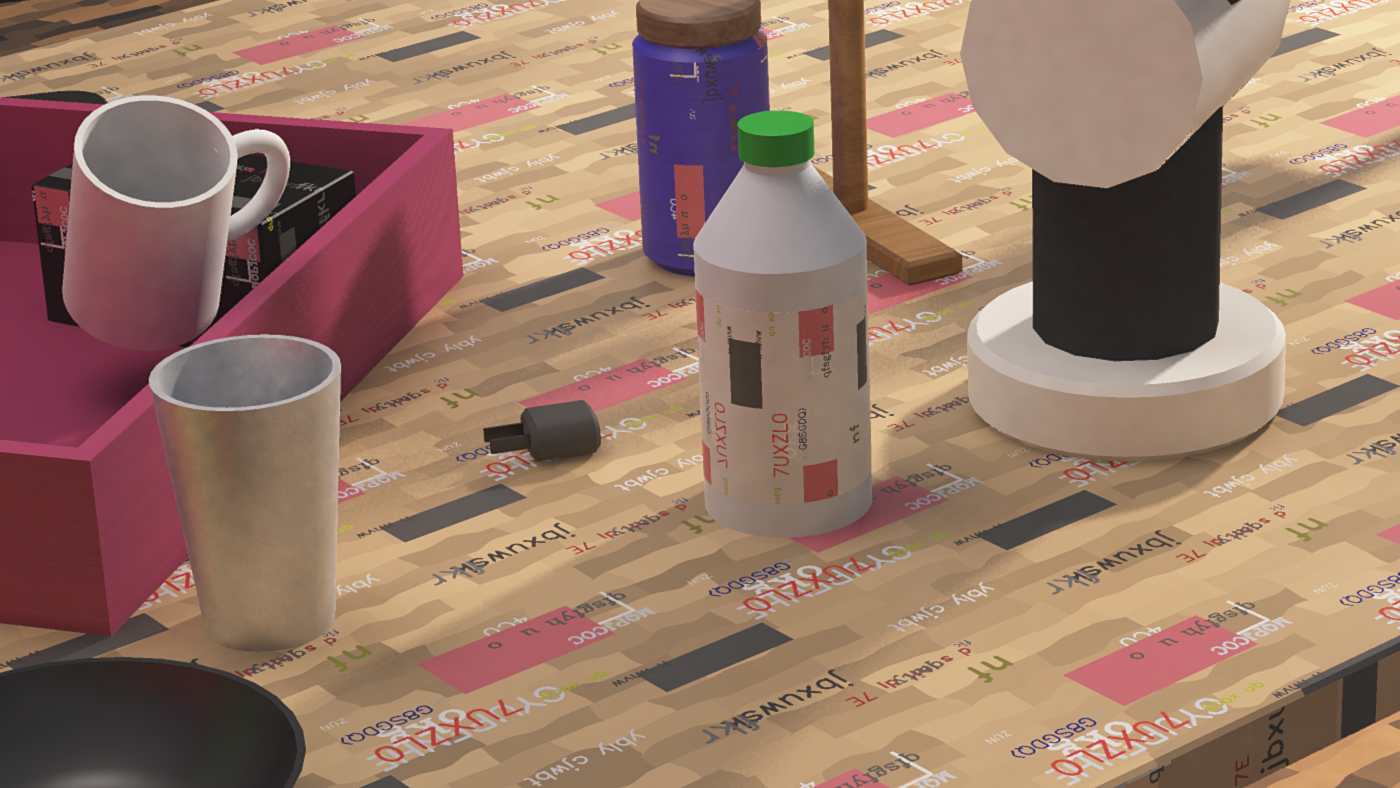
The image puts the charger at a depth of 1.51 metres.
Judging from the image, the cup at 255,483 is about 0.12 metres long.
The straight-line distance between the bottle at 783,343 and the cup at 255,483 is 0.22 metres.
Side to side, the width of the bottle is about 0.07 metres.
From one end to the other, the bottle is roughly 0.17 metres.
A straight line from the charger at 549,432 to the mug at 155,247 would be 0.18 metres long.
